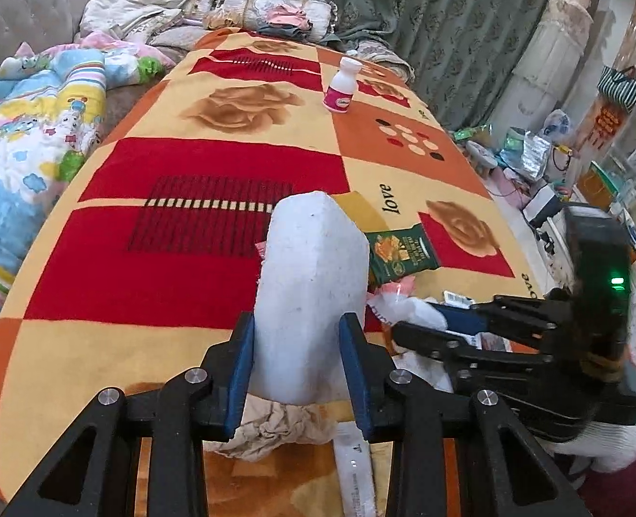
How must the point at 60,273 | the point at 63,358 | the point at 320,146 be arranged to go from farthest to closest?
the point at 320,146 → the point at 60,273 → the point at 63,358

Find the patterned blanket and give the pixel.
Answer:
[186, 273]

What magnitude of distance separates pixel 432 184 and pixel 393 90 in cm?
45.9

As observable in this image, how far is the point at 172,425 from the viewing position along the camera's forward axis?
0.06 meters

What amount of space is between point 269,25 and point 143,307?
1.41 metres

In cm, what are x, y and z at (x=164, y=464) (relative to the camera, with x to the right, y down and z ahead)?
(-3.1, 4.4, 4.5)

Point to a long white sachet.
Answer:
[356, 484]

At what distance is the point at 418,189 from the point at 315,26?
4.400 ft

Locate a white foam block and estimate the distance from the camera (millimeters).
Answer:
[311,292], 112 millimeters

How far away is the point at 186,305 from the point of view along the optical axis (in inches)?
8.29

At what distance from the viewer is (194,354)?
0.19 meters

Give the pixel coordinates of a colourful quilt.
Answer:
(4,167)

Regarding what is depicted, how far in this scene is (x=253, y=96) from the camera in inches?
17.76

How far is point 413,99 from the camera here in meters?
0.74

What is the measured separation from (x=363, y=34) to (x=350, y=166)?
158.6 cm

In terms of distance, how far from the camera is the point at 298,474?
159 millimetres

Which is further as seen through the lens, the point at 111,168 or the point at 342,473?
the point at 111,168

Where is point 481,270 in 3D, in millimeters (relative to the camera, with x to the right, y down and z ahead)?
(217, 17, 349)

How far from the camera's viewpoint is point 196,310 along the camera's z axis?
8.28 inches

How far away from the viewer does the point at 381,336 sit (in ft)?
0.81

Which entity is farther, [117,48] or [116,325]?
[117,48]
